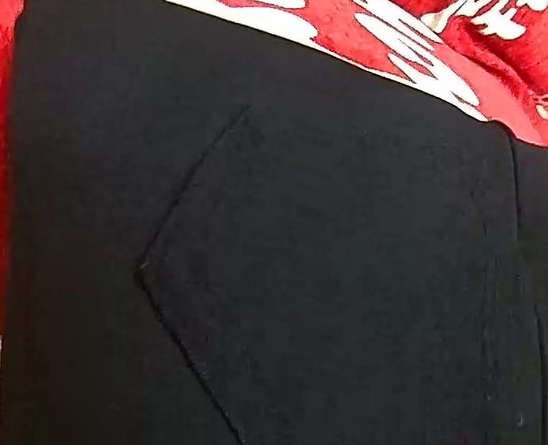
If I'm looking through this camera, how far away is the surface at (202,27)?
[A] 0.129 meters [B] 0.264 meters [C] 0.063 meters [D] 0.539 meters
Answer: [A] 0.129 meters
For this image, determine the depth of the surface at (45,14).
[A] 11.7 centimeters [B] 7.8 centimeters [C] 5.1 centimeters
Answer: [A] 11.7 centimeters
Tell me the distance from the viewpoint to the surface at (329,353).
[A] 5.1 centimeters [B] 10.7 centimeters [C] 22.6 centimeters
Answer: [B] 10.7 centimeters
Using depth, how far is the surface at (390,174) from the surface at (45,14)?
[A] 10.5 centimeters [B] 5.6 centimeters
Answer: [A] 10.5 centimeters
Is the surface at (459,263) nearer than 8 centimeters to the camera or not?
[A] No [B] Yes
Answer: [A] No
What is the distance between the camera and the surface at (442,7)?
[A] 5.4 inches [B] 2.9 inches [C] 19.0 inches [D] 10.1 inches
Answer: [C] 19.0 inches
